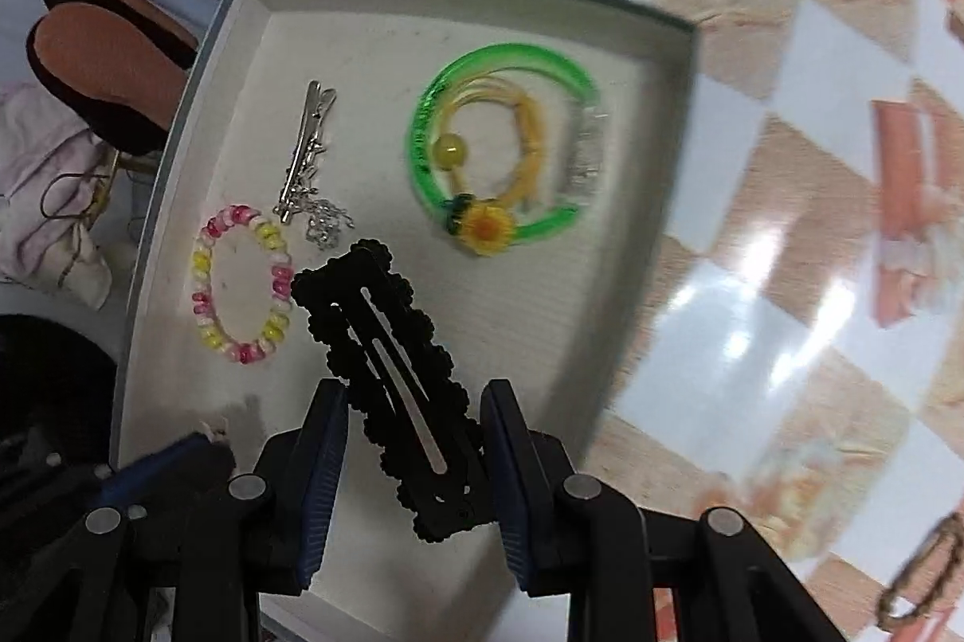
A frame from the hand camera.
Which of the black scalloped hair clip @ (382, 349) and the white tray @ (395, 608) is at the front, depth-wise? black scalloped hair clip
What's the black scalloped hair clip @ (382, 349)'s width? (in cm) 2.7
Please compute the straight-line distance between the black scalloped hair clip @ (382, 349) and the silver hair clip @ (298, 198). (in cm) 10.9
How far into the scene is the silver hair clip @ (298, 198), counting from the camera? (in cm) 21.4
